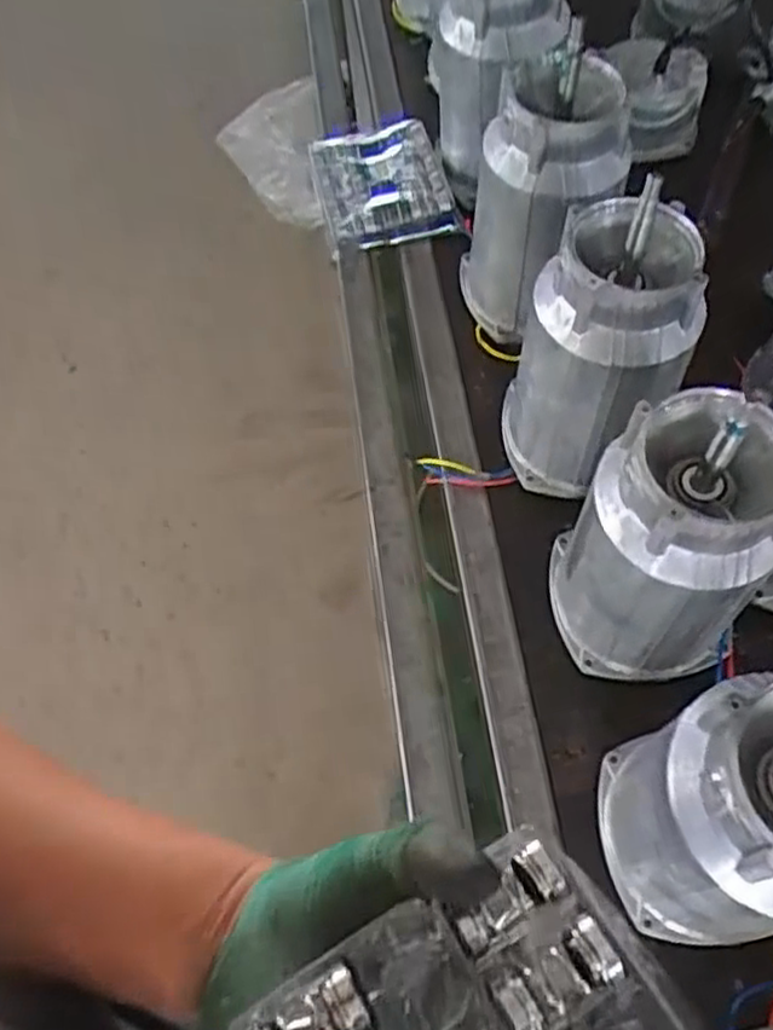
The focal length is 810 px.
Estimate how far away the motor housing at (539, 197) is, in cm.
69.4
